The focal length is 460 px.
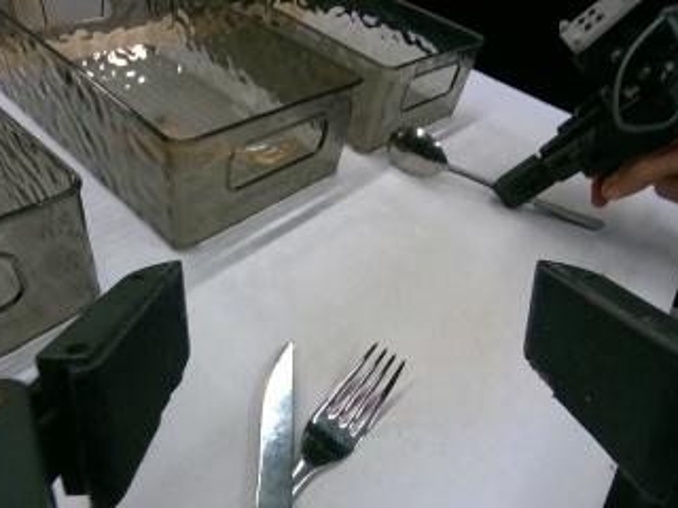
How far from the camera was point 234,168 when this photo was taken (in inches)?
10.99

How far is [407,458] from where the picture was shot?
0.210m

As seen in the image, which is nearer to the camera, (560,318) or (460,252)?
(560,318)

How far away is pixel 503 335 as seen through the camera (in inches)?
10.86

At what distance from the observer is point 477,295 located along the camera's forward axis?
29.6 cm

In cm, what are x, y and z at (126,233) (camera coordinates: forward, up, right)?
(27.1, 1.2, -12.8)

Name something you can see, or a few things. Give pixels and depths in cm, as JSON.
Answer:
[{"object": "steel knife", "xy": [276, 422], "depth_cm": 20.7}]

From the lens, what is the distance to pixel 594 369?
79 millimetres

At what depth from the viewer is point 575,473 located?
0.222 meters

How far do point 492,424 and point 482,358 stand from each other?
39 mm

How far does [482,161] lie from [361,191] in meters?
0.137

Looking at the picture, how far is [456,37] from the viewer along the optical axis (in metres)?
0.441

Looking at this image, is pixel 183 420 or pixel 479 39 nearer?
pixel 183 420

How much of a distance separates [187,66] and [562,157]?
33.4 cm

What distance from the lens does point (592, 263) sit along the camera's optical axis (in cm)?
34.5

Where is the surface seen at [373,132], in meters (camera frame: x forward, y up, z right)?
(0.375, 0.099, 0.028)

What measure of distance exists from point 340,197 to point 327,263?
70 millimetres

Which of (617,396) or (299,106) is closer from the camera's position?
(617,396)
